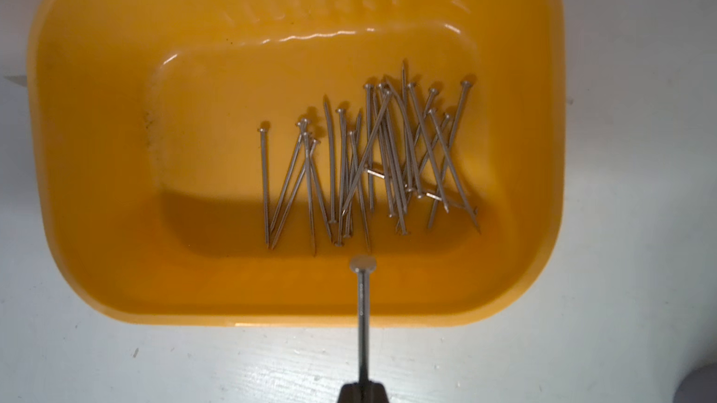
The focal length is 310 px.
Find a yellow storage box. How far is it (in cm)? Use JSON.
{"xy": [116, 148], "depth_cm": 18.7}
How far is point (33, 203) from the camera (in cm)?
23.1
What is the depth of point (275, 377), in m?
0.220
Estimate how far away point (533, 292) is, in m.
0.195
